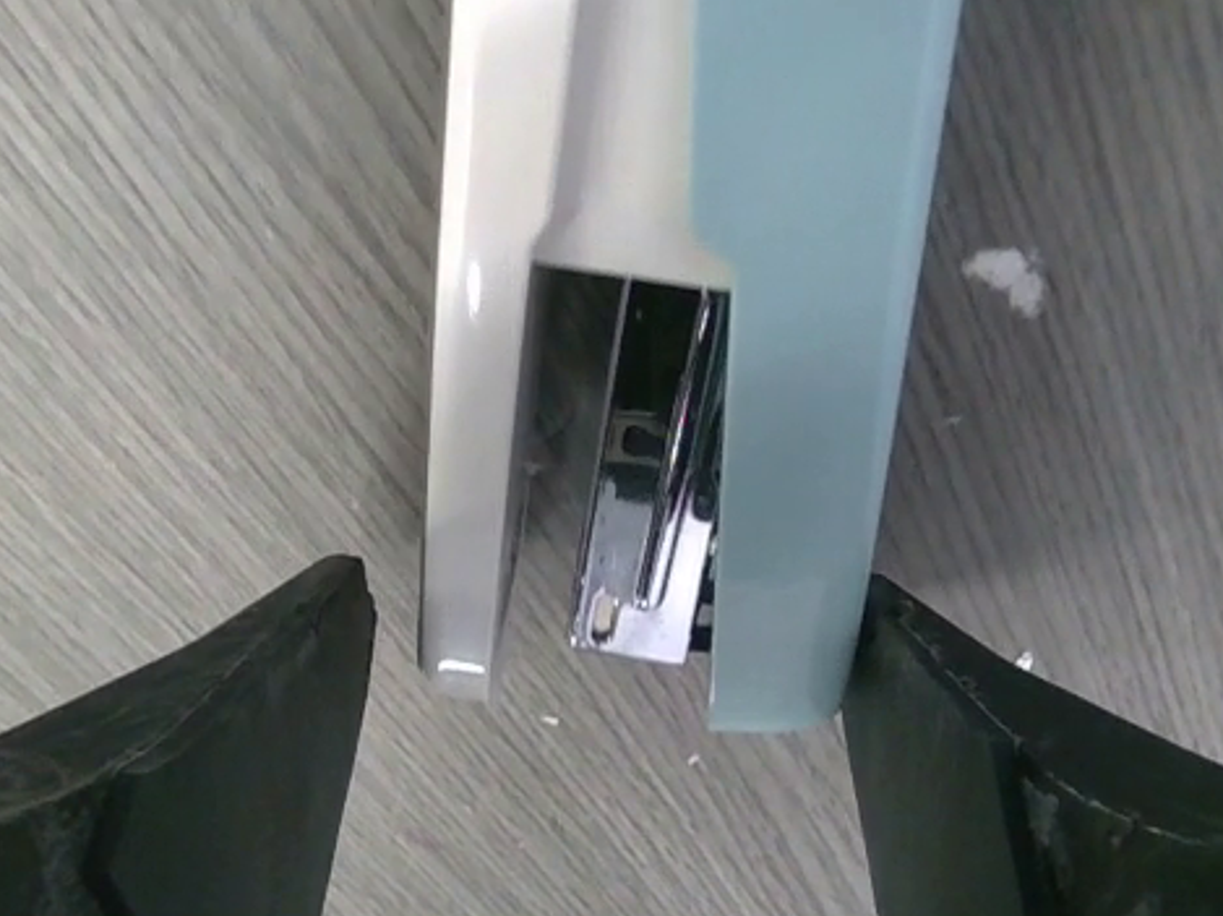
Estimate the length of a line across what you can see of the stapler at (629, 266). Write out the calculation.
Physical span ~ 4.3 cm
Edge pixels: (440, 255), (916, 283)
Apparent span = sqrt((916 - 440)**2 + (283 - 255)**2) = 477 px
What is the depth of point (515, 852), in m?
0.199
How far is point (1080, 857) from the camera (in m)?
0.070
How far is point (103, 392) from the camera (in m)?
0.146
